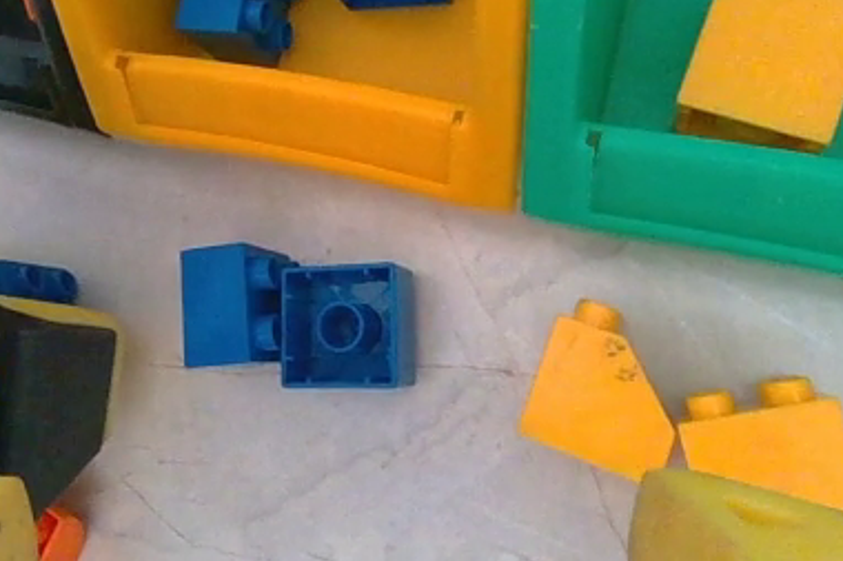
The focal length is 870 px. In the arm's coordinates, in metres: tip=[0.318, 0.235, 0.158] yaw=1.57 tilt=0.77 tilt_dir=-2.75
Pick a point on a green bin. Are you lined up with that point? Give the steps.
Green bin: at (770, 191)
Spot straight below the gripper: (520, 450)
Gap right in the picture ≈ 0.059 m
Gap up in the picture ≈ 0.053 m
Picture right, in the arm's axes = (cos(yaw), sin(yaw)) = (cos(1.57), sin(1.57)) = (0.001, 1.000)
Picture up, in the arm's axes = (-sin(yaw), cos(yaw)) = (-1.000, 0.001)
Move = gap right · picture right + gap up · picture up = 0.059 · (0.001, 1.000) + 0.053 · (-1.000, 0.001) = (-0.053, 0.059) m
Target = tip + move = (0.318, 0.235) + (-0.053, 0.059) = (0.265, 0.294) m
Length of the move = √((-0.053)² + 0.059²) = 0.079 m
Lined up (within 0.02 m)? 0.079 ≥ 0.02, so no
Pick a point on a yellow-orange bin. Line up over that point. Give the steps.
Yellow-orange bin: at (285, 111)
Spot straight below the gripper: (520, 450)
Gap right in the picture ≈ -0.047 m
Gap up in the picture ≈ 0.083 m
Picture right, in the arm's axes = (cos(yaw), sin(yaw)) = (cos(1.57), sin(1.57)) = (0.001, 1.000)
Picture up, in the arm's axes = (-sin(yaw), cos(yaw)) = (-1.000, 0.001)
Move = gap right · picture right + gap up · picture up = -0.047 · (0.001, 1.000) + 0.083 · (-1.000, 0.001) = (-0.083, -0.047) m
Target = tip + move = (0.318, 0.235) + (-0.083, -0.047) = (0.235, 0.188) m
Length of the move = √((-0.083)² + (-0.047)²) = 0.095 m
Lined up before moving (within 0.02 m)? 0.095 ≥ 0.02, so no
